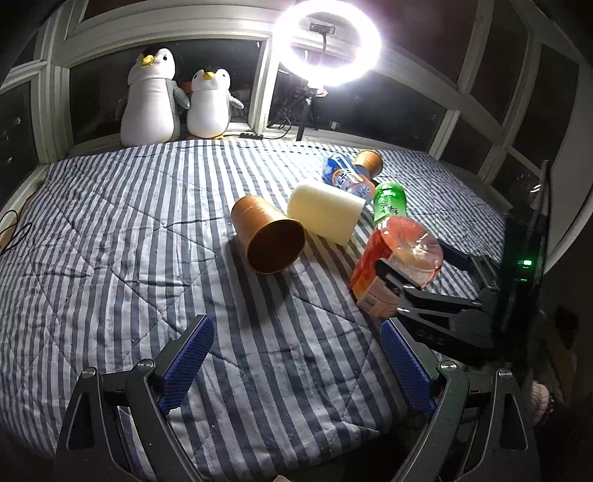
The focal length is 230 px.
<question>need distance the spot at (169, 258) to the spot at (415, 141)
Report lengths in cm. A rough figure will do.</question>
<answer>The straight-line distance between the spot at (169, 258) and the spot at (415, 141) is 113cm.</answer>
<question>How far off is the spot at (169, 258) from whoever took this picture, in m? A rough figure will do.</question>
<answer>Looking through the camera, the spot at (169, 258) is about 0.25m away.</answer>
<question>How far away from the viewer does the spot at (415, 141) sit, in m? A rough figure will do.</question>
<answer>Relative to the camera, the spot at (415, 141) sits at a depth of 0.91m.</answer>
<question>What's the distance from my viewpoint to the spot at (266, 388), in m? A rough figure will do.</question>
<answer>The range from the camera to the spot at (266, 388) is 0.18m.</answer>
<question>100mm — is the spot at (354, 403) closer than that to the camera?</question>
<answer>nope</answer>
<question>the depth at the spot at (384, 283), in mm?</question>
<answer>The depth of the spot at (384, 283) is 221mm.</answer>
